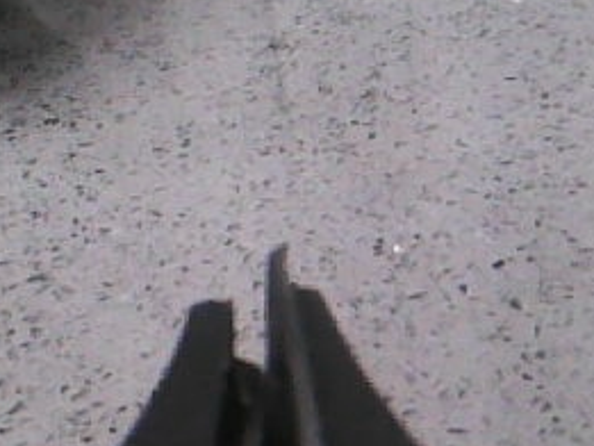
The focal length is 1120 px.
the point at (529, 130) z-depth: 26 cm
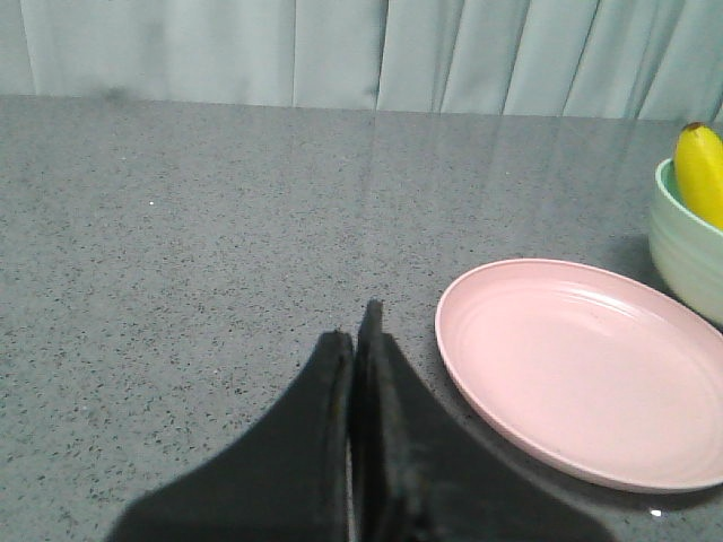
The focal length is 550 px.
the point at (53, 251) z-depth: 43 cm
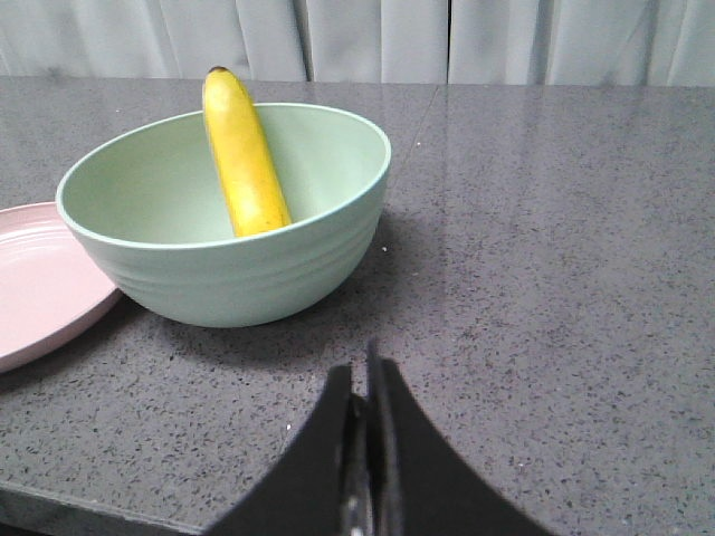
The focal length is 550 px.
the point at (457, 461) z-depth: 8 cm
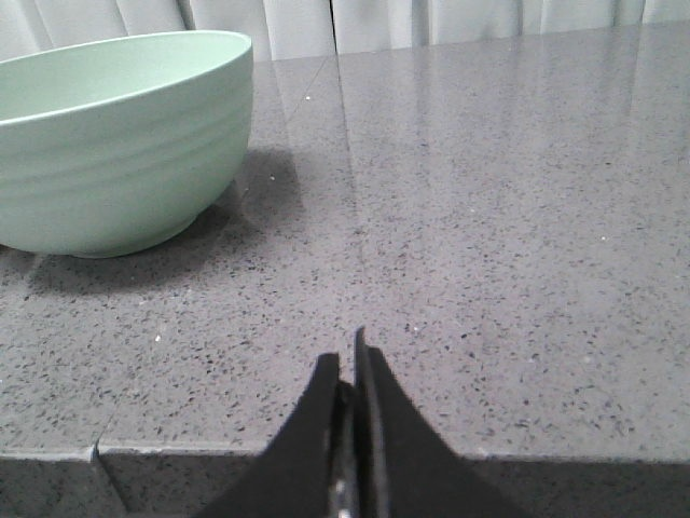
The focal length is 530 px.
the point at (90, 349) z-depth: 24 cm
